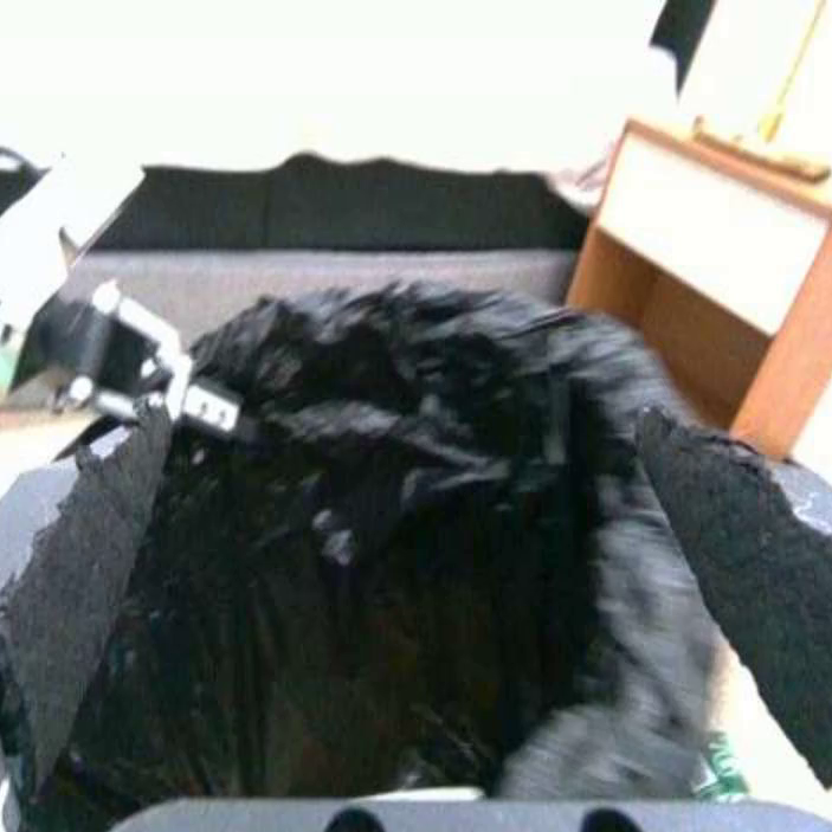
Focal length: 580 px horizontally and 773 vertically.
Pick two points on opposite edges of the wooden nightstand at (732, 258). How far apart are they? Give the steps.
True size ≈ 43.3 cm
Edge pixels: (679, 386), (769, 171)
Size in the image = √((769 - 679)² + (386 - 171)²) = 233 px
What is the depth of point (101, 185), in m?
0.289
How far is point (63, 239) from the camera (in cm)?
27.7
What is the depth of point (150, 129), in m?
0.692
